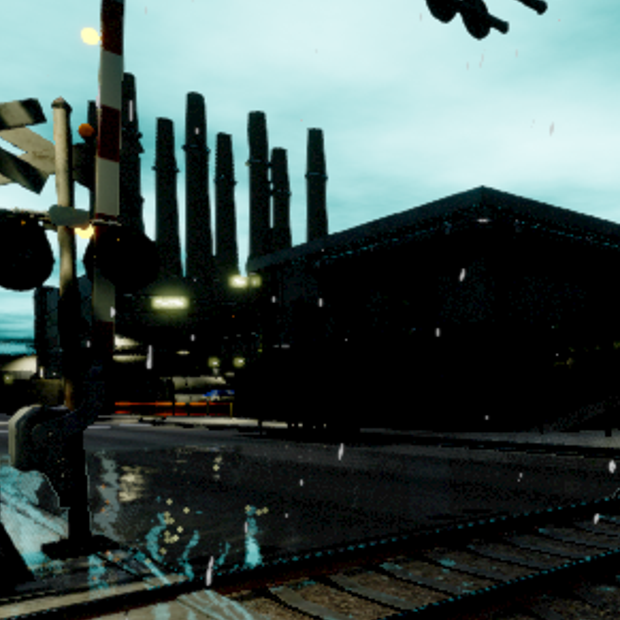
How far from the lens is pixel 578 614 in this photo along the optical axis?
5282 millimetres

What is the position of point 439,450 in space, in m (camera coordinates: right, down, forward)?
(4.62, 5.02, 23.16)

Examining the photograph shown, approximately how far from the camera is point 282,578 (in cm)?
659

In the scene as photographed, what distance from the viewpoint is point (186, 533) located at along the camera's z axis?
10350 mm

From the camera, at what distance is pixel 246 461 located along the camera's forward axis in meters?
21.5

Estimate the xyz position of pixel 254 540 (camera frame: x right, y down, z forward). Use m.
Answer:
(-0.76, 3.33, 9.63)

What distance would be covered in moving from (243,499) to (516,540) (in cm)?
679

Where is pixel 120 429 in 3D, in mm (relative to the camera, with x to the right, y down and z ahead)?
(-11503, 7910, 45028)

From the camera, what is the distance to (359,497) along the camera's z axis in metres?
13.2

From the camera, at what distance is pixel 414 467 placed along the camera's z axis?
18092 mm

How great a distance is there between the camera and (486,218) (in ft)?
98.1

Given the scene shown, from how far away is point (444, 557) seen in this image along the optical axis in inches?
289

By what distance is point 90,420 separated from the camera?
324 inches
